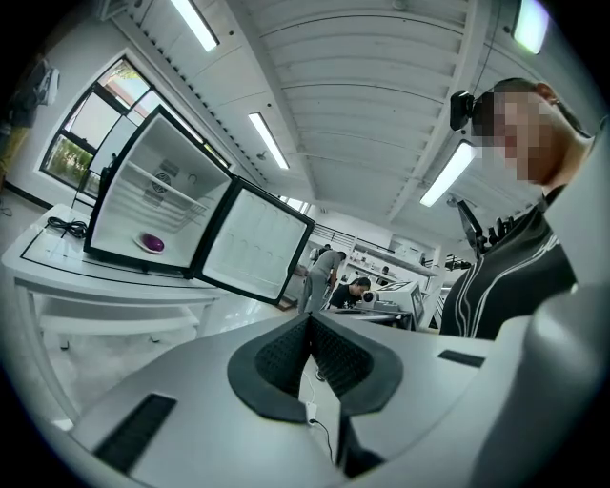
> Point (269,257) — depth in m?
0.62 meters
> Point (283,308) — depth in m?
2.53 meters
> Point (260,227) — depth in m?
0.60 meters
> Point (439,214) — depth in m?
2.19 meters
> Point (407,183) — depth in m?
1.98 meters
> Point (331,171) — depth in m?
2.73 meters
